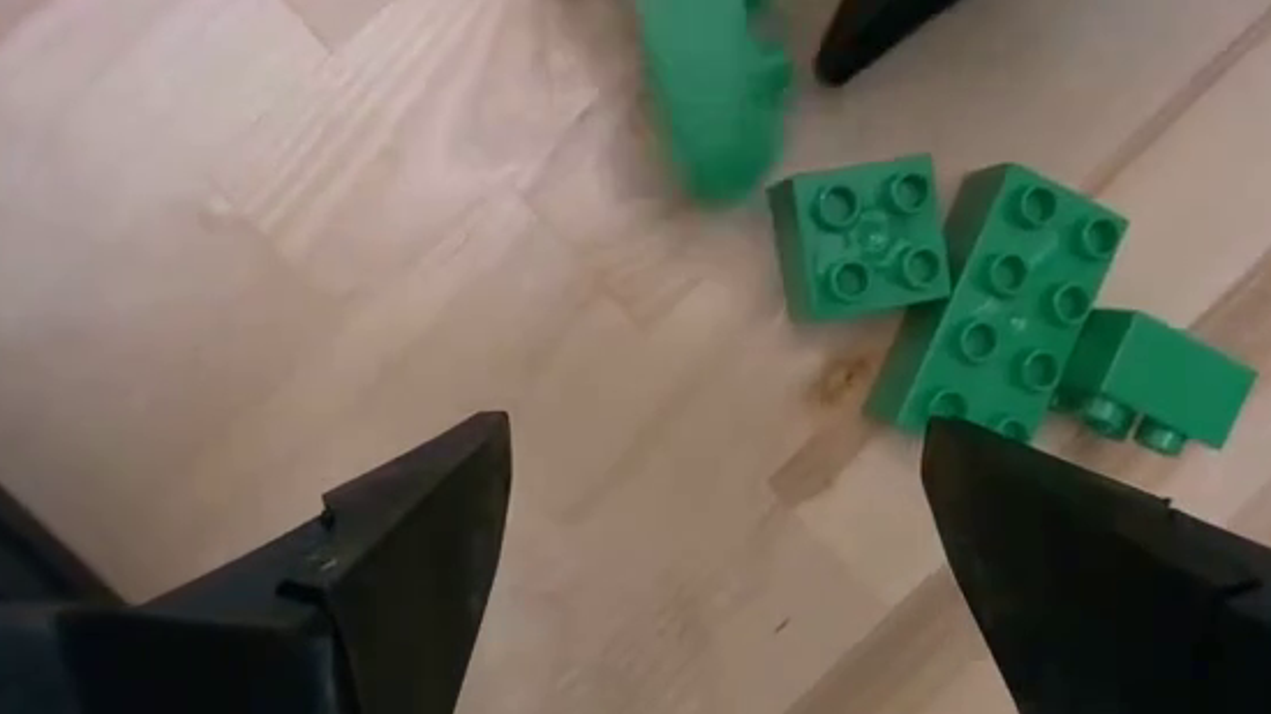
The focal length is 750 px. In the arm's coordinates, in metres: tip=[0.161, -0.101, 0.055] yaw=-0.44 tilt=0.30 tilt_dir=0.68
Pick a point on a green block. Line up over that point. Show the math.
Green block: pixel (858, 229)
Spot straight below the gripper: (647, 386)
Error right in the picture: about 0.043 m
Error up in the picture: about 0.036 m
Picture right, in the arm's axes = (cos(yaw), sin(yaw)) = (cos(-0.44), sin(-0.44)) = (0.905, -0.426)
Picture up, in the arm's axes = (-sin(yaw), cos(yaw)) = (0.426, 0.905)
Move = error right * picture right + error up * picture up = 0.043 * (0.905, -0.426) + 0.036 * (0.426, 0.905) = (0.054, 0.014) m
Goal = tip + move = (0.161, -0.101) + (0.054, 0.014) = (0.215, -0.087) m
Length of the move = sqrt(0.054^2 + 0.014^2) = 0.056 m
Already lined up (within 0.02 m)? 0.056 >= 0.02, so no
